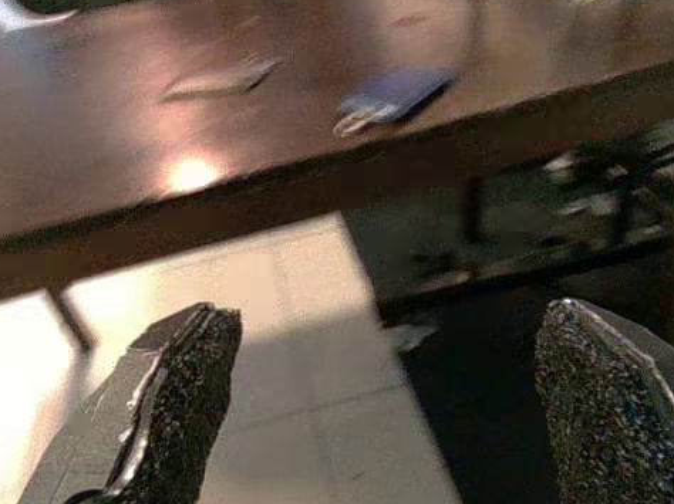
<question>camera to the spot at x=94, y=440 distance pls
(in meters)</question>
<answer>0.071 metres</answer>
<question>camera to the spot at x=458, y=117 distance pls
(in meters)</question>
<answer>0.497 metres</answer>
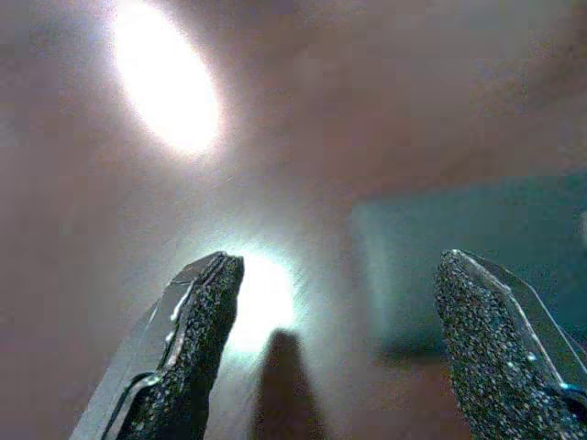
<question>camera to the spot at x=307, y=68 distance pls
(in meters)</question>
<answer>0.216 metres</answer>
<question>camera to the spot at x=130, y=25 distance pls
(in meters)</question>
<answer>0.279 metres</answer>
